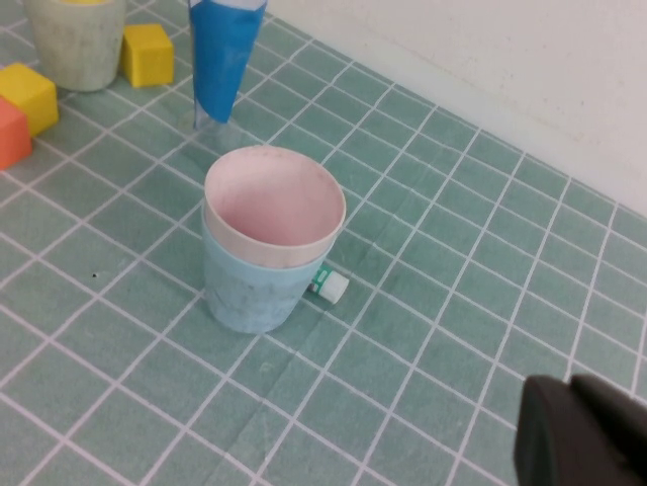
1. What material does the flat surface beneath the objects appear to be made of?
Ceramic tiles with grout
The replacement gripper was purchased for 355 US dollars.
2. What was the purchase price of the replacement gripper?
355 US dollars
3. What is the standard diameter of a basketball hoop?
18 inches (about 46 cm)
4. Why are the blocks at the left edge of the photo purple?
They are yellow and orange-red, not purple.
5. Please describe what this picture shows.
A pink cup nested in a light blue cup stands on a green tiled surface, with a small white and green object beside it and a blue item, another cup and coloured blocks behind and to the left.
6. i need the depth for pixel <195, 381>
Measure in centimeters. Leave out the unit.
37.5
